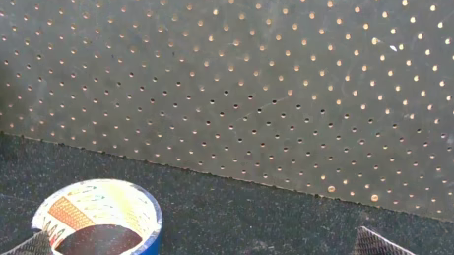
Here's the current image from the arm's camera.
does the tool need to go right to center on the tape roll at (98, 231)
no

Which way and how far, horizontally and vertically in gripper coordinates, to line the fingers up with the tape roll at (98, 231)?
9.6 cm left and 13.8 cm down

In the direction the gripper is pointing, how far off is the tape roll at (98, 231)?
around 13.8 cm

